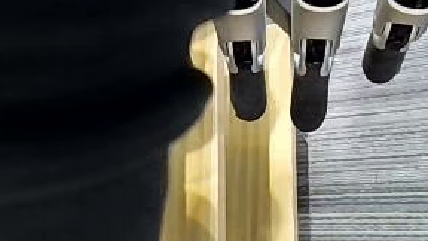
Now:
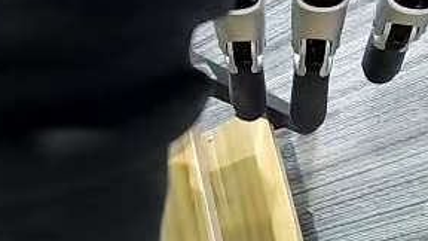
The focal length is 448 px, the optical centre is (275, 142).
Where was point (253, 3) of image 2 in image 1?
on the gripper
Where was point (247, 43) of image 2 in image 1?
on the gripper
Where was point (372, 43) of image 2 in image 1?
on the gripper
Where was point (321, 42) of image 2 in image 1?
on the gripper
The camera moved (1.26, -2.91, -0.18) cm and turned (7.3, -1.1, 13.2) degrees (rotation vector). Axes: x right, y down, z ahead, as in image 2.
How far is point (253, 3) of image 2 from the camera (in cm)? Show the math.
In image 1: it moves with the camera, so can't triangulate
Estimated depth ≈ 12.8 cm
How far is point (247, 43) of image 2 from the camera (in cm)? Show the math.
In image 1: it moves with the camera, so can't triangulate
Estimated depth ≈ 14.6 cm
